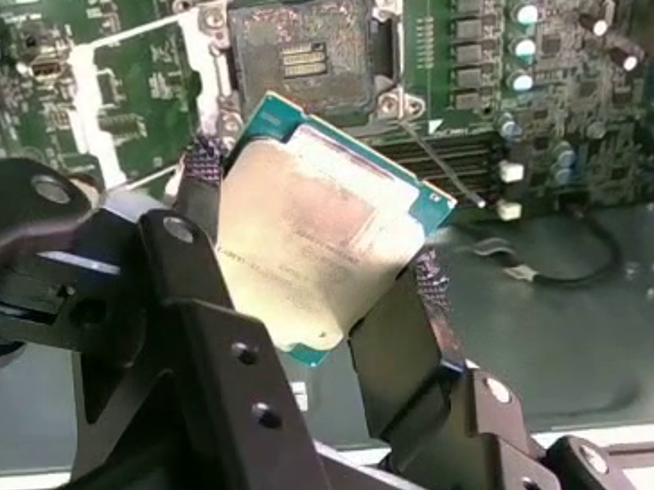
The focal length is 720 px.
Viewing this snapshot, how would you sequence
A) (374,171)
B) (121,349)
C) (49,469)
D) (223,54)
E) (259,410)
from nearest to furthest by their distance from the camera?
(259,410) → (121,349) → (374,171) → (49,469) → (223,54)

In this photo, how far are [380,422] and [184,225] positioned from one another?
5.6 centimetres

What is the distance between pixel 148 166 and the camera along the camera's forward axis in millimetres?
333

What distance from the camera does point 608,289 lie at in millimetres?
311

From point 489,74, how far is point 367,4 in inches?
2.45

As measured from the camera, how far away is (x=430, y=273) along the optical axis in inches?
6.00

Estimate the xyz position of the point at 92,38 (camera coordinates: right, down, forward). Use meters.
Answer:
(-0.100, -0.088, 0.301)

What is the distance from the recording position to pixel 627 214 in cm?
35.5

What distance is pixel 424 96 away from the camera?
1.068 ft

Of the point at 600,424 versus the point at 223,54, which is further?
the point at 223,54

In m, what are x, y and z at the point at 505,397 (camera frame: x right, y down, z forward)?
(0.030, 0.026, 0.124)

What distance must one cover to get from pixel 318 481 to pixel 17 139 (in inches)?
11.66

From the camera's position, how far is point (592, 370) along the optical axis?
26.9 cm

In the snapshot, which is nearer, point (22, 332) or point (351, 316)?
point (22, 332)

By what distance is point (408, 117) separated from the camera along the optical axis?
0.328 meters

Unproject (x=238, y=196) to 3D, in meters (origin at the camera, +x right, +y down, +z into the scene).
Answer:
(-0.018, -0.009, 0.140)

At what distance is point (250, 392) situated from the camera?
0.079m

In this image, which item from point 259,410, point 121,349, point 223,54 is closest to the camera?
point 259,410

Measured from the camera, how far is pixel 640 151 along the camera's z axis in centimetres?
34.5

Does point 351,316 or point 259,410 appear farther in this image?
point 351,316

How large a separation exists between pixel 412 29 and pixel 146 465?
27.0cm

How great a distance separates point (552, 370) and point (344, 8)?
6.51 inches

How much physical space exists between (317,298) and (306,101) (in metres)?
0.181
